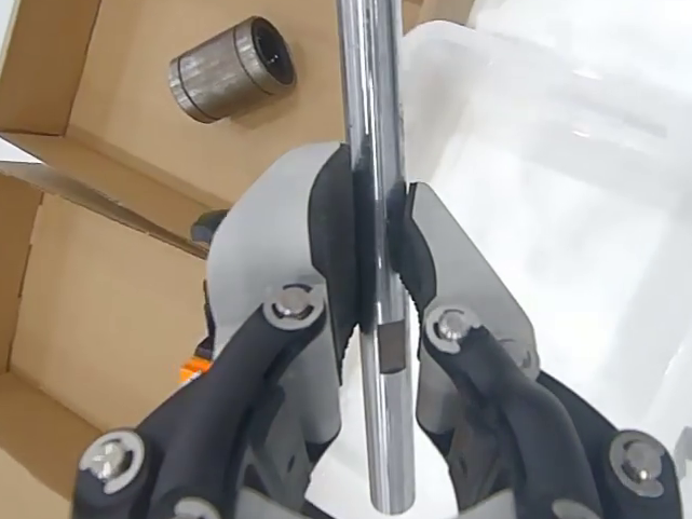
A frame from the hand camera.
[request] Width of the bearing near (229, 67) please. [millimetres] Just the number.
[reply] 52
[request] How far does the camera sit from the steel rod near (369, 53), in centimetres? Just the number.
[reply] 11.9
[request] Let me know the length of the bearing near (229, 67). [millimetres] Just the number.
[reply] 85
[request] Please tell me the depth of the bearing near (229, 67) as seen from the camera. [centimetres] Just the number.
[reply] 32.8
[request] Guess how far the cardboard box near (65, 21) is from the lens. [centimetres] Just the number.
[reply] 41.0
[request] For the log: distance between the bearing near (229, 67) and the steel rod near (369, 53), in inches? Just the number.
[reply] 9.2
